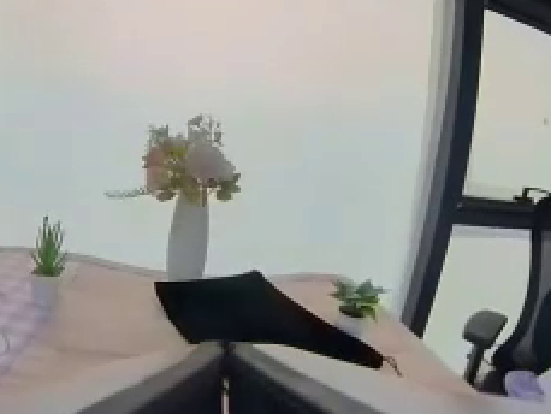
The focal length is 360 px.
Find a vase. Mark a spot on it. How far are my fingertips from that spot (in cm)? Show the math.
Where the fingertips would meet: pixel (250, 332), depth ≈ 11.0 cm
Vase: pixel (191, 220), depth ≈ 65.1 cm
Forward = object depth − fingertip depth = 65.1 − 11.0 = 54.1 cm
Right of the fingertips ≈ -7.0 cm
Down from the fingertips ≈ 4.6 cm
Straight-line distance = √(forward² + right² + down²) = √(54.1² + (-7.0)² + 4.6²) = 54.7 cm
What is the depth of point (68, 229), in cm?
113.0
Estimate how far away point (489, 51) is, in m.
1.137
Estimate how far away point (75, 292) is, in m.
0.611
